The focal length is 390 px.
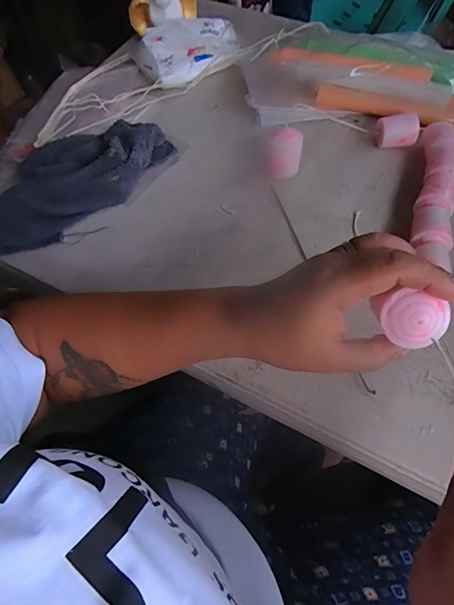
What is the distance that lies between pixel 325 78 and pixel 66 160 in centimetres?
31.9

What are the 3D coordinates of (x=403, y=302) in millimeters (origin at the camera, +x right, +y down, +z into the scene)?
(101, 0, 221)

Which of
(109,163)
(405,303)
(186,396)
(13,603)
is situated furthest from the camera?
(186,396)

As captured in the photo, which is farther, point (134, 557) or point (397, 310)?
point (397, 310)

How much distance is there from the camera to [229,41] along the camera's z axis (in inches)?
21.80

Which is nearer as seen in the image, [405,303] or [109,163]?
[405,303]

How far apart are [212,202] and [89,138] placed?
0.165 metres

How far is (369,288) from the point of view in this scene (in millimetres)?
214

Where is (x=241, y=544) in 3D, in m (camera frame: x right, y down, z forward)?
(0.014, 0.233, 0.371)

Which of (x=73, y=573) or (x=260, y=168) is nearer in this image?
(x=73, y=573)

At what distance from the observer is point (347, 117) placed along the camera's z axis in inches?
19.83

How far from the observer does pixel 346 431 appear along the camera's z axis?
325mm

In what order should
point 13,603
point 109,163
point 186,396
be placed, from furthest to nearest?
point 186,396 → point 109,163 → point 13,603

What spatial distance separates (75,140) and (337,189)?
0.315 metres

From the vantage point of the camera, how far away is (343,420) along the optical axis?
0.327m

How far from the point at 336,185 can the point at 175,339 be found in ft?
0.962

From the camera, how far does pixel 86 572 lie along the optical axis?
17.5cm

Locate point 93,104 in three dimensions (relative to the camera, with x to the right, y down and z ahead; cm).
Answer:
(-17.3, -25.6, 49.8)

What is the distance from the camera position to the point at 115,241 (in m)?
0.428

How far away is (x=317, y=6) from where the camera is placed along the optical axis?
117.2cm

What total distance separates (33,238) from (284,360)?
0.322 m

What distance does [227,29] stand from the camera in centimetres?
54.7

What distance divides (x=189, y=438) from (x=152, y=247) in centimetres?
22.5
